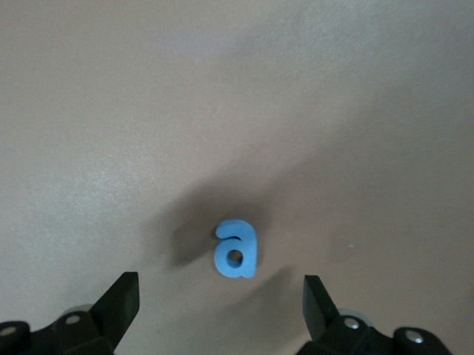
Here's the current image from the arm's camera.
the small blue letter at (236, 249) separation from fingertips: 2.4 centimeters
